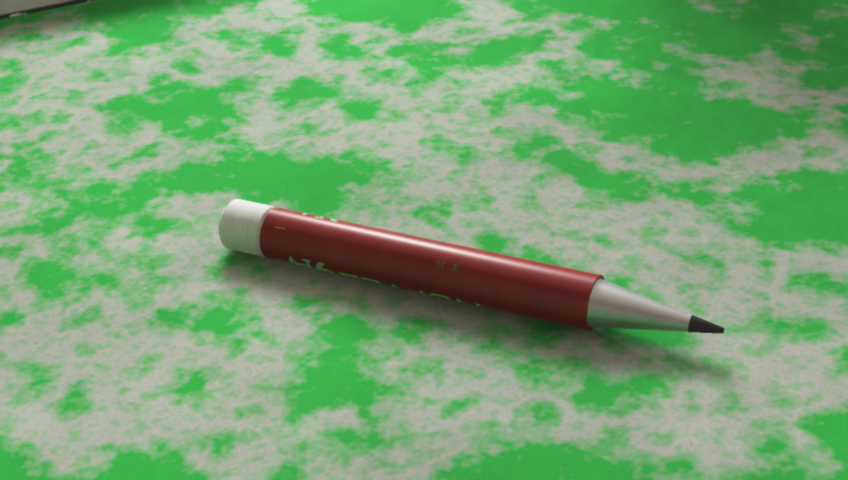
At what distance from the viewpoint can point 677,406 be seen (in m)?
0.29

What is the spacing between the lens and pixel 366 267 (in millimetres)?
333

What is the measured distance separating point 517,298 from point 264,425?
0.07 metres

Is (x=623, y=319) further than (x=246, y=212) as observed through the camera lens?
No

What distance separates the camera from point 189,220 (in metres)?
0.37

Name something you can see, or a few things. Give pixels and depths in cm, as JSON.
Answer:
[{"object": "marker", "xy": [447, 270], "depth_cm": 32.4}]

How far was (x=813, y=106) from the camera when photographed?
1.356 feet

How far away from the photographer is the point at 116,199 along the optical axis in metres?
0.39

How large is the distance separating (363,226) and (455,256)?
2.8cm

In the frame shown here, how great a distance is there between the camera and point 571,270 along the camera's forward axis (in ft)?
1.04

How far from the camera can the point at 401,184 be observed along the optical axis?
38.4 centimetres

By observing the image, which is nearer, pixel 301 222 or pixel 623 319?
pixel 623 319

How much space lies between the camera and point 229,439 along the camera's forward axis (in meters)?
0.29

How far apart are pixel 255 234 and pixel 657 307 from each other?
106 millimetres

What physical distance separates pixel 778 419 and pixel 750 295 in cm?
4.8

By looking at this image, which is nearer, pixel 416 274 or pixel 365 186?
pixel 416 274

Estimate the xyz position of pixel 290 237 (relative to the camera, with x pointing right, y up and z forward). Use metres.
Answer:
(-0.034, 0.001, 0.341)

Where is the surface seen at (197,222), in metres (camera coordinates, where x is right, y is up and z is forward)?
(-0.063, 0.005, 0.371)
